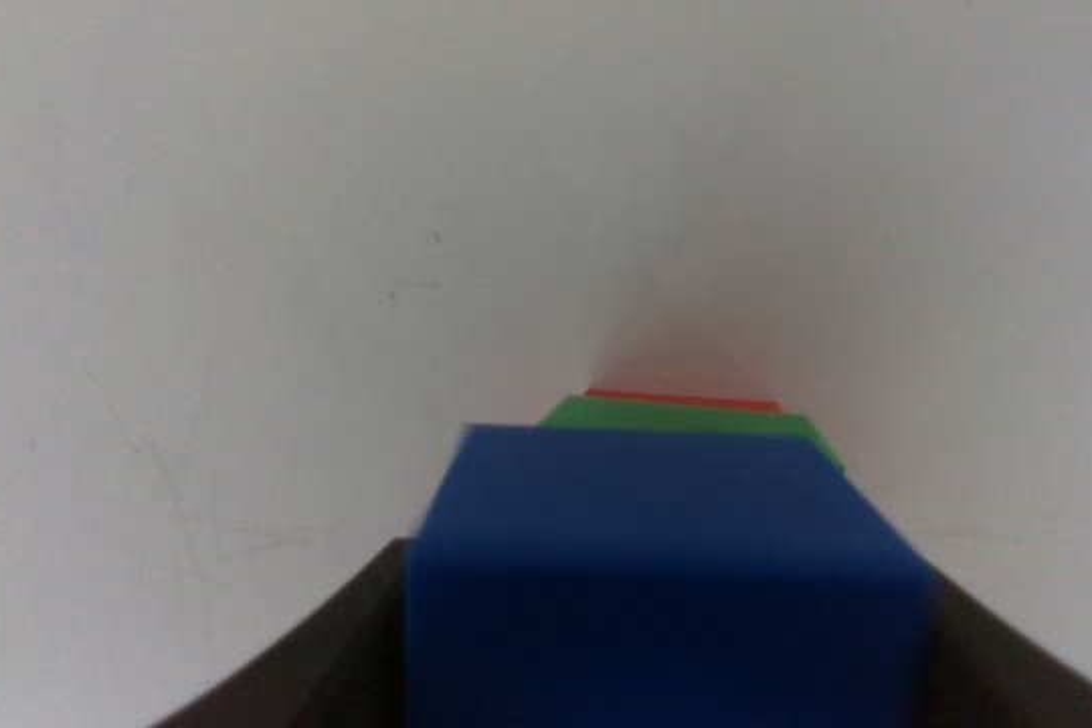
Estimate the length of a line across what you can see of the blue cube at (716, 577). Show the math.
Real size ≈ 5.9 cm
Edges: (407, 577), (933, 577)
Size in the image = 933 - 407 = 526 px
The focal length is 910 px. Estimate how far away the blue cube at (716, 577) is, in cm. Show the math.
Distance = focal length * real size / size in the image = 910 * 5.9 / 526 = 10.2 cm
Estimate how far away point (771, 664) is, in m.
0.103
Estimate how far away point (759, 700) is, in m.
0.104
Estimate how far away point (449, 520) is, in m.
0.113
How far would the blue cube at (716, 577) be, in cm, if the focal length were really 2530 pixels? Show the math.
Distance = focal length * real size / size in the image = 2530 * 5.9 / 526 = 28.4 cm
